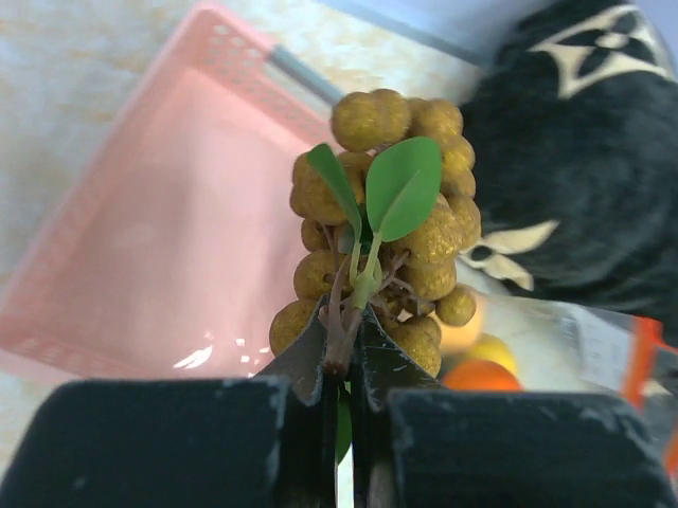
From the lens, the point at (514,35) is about 0.52 m away.
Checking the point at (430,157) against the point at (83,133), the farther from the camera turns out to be the point at (83,133).
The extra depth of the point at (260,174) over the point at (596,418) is 0.38 m.
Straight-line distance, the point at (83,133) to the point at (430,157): 0.33 m.
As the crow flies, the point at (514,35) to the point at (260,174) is 0.37 m.
